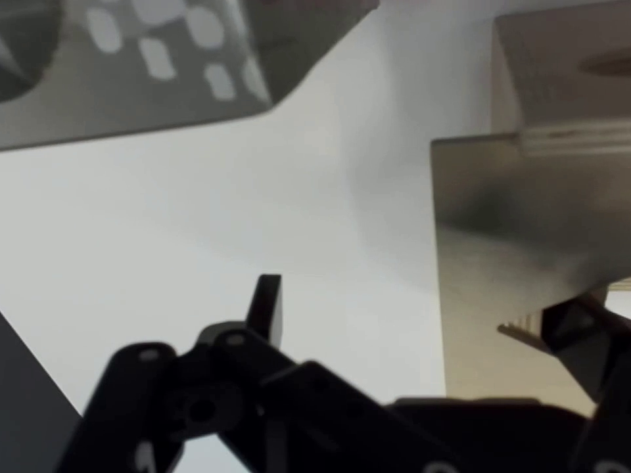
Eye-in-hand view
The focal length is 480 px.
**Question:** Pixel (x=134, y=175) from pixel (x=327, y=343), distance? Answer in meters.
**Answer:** 0.180 meters

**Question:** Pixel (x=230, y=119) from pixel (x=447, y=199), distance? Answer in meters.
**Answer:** 0.067 meters

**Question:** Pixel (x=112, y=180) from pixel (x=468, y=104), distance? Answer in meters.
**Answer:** 0.228 meters

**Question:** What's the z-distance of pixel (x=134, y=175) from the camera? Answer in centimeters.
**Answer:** 31.4 centimeters

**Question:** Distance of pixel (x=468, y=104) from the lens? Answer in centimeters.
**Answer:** 24.4 centimeters

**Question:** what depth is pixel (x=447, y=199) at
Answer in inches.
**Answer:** 5.1 inches

